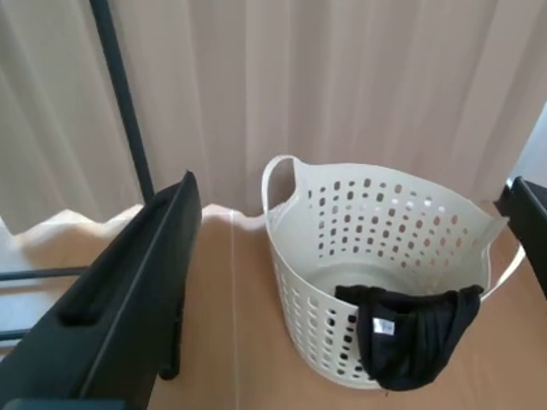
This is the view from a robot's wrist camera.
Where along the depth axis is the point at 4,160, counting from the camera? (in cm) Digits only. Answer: 104.4
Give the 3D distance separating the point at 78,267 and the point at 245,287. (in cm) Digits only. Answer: 41.6
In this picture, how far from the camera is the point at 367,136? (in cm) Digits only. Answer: 107.3
